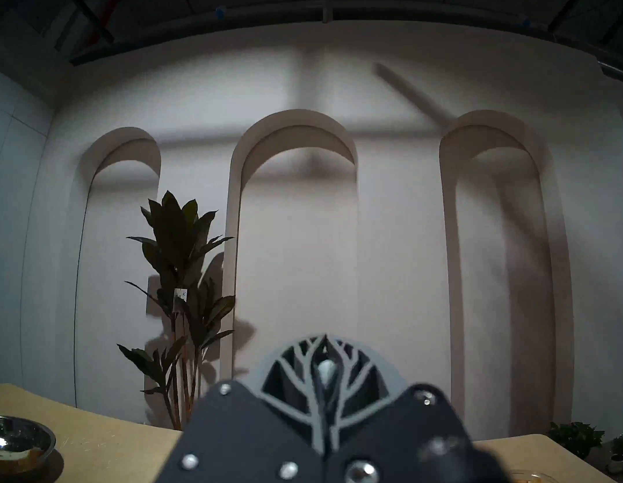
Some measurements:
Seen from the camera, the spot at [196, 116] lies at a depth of 1895 millimeters.
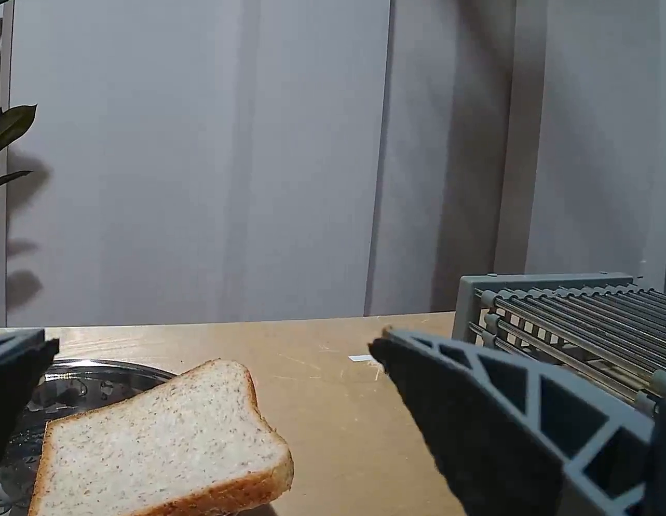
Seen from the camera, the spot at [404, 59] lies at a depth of 2064 millimeters.
